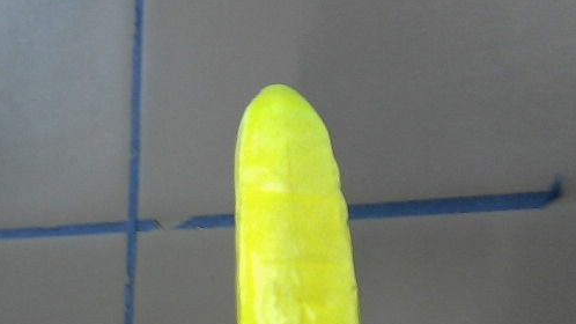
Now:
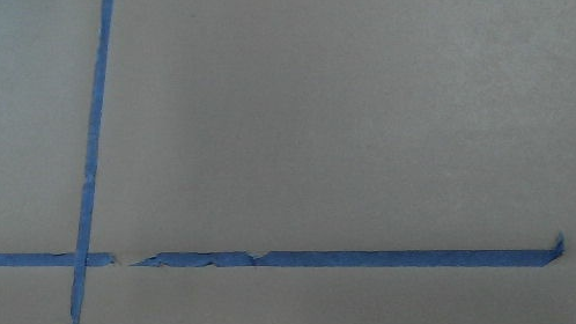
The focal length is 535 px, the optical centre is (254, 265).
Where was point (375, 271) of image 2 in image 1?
[380, 223]
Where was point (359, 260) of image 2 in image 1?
[365, 213]
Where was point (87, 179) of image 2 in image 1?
[133, 156]
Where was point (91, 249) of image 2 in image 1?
[140, 217]
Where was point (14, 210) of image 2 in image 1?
[79, 187]
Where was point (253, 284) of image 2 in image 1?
hidden
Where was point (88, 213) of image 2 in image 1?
[136, 186]
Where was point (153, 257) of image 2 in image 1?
[188, 221]
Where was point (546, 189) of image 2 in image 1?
[549, 128]
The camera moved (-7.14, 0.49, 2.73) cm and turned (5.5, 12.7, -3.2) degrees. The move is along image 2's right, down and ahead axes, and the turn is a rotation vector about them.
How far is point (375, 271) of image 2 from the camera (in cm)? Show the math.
Same point in image 1: (380, 223)
Lens distortion: small
Without the rotation = (380, 223) rotated by (-5.5, -12.7, 3.2) degrees = (260, 279)
Parallax in x = 260 - 375 = -115 px
Pixels from centre = 260 - 254 = 6 px
Depth = (focal length · move right - pixels from centre · move ahead) / parallax = (535 · (-7.14) - 6 · 2.73) / (-115) = (-3819.9 - 16.38) / (-115) = -3836.28 / (-115) = 33.4 cm
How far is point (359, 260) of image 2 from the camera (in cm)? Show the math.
Same point in image 1: (365, 213)
Lens distortion: small
Without the rotation = (365, 213) rotated by (-5.5, -12.7, 3.2) degrees = (246, 268)
Parallax in x = 246 - 359 = -113 px
Pixels from centre = 246 - 254 = -8 px
Depth = (focal length · move right - pixels from centre · move ahead) / parallax = (535 · (-7.14) - (-8) · 2.73) / (-113) = (-3819.9 - (-21.84)) / (-113) = -3798.06 / (-113) = 33.6 cm
